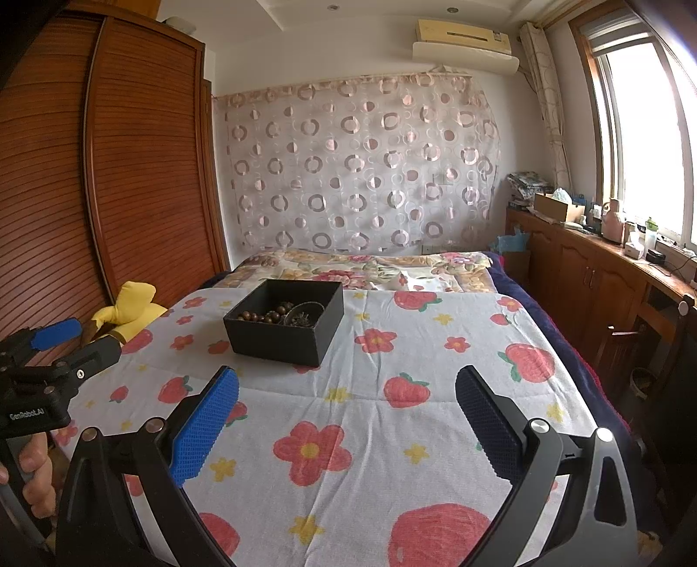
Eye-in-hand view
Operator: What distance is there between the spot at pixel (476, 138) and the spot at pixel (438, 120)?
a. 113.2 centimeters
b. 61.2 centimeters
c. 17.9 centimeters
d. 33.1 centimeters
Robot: d
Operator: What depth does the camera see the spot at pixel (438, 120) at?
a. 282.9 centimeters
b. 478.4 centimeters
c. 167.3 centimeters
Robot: c
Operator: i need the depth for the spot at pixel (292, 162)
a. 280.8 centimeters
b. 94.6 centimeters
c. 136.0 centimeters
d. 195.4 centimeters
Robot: d
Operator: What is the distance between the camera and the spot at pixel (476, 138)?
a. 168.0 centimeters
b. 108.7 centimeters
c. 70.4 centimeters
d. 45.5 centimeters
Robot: a
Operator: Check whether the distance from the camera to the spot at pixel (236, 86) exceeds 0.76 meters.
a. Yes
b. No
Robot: a
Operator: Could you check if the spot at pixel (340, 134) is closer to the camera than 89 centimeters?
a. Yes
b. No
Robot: b
